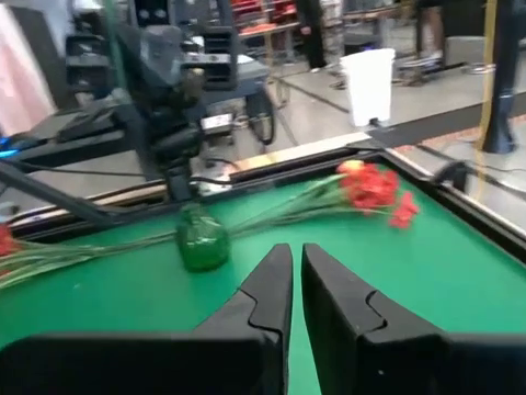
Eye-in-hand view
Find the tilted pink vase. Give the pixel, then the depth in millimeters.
no tilted pink vase in view
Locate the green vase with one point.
[202, 241]
